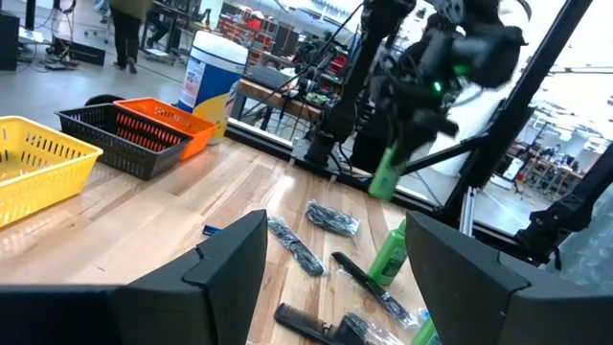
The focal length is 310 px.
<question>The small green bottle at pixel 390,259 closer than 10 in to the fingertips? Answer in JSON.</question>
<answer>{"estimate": false}</answer>
